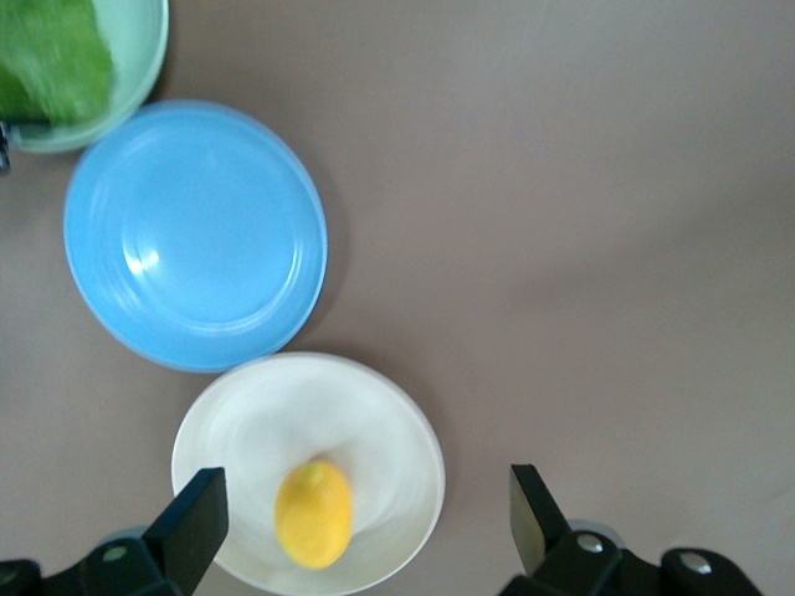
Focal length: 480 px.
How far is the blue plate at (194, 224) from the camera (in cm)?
34.9
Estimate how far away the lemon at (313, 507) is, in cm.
36.4
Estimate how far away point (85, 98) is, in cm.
34.4
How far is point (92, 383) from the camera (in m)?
0.41
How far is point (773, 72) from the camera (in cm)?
34.5
